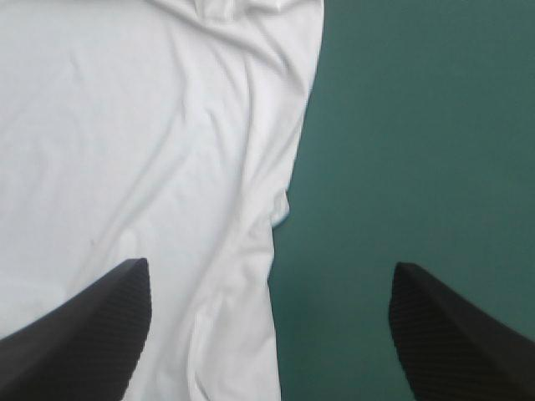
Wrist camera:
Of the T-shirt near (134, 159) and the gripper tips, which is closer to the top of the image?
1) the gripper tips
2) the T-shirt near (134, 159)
2) the T-shirt near (134, 159)

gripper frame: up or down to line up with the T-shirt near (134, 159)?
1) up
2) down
2) down

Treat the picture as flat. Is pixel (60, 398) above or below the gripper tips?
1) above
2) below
2) below

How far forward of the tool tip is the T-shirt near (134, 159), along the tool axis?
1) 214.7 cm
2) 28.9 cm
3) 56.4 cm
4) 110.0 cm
2) 28.9 cm

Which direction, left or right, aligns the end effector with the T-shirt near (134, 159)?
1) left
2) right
1) left

